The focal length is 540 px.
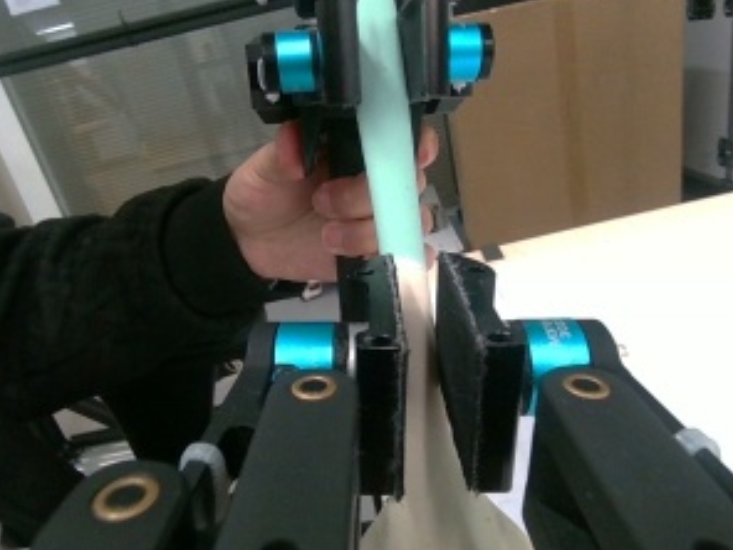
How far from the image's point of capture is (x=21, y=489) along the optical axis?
0.343m

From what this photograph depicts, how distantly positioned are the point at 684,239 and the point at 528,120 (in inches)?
56.98

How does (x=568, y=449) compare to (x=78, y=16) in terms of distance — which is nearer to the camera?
(x=568, y=449)

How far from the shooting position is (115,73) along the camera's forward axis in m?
2.349

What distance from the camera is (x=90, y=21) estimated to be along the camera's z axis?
226.7 centimetres

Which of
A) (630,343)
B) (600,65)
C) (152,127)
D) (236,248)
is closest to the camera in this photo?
(236,248)

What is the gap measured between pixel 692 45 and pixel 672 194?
1.953ft

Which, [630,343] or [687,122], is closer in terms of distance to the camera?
[630,343]

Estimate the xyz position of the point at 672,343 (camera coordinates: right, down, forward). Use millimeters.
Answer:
(205, 46, 361)

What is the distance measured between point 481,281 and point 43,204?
9.459 ft

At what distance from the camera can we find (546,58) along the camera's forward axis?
1.759 m

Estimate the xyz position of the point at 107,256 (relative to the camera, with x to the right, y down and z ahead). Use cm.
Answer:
(-17.0, -1.2, 35.1)

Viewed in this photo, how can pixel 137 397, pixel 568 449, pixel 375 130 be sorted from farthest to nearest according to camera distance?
pixel 137 397
pixel 375 130
pixel 568 449

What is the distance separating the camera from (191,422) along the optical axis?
470mm

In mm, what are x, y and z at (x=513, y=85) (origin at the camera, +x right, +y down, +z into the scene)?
(488, -628, 1793)

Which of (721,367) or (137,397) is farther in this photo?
(137,397)

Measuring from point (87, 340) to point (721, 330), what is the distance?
428 mm

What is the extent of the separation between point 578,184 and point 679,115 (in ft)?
1.283

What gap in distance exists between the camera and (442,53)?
124mm

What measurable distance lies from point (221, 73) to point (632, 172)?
5.666 feet

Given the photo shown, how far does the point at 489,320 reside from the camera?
81 millimetres

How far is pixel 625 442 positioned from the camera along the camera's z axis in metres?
0.057

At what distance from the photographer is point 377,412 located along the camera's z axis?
3.12 inches
